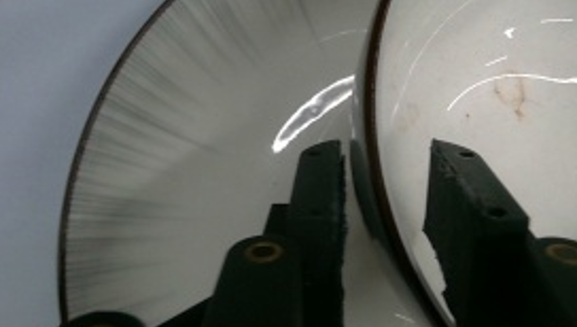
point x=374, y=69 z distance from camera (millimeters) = 66
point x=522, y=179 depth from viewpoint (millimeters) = 134
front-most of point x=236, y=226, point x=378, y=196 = point x=378, y=196
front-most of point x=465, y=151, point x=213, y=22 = point x=465, y=151
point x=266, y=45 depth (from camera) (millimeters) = 133
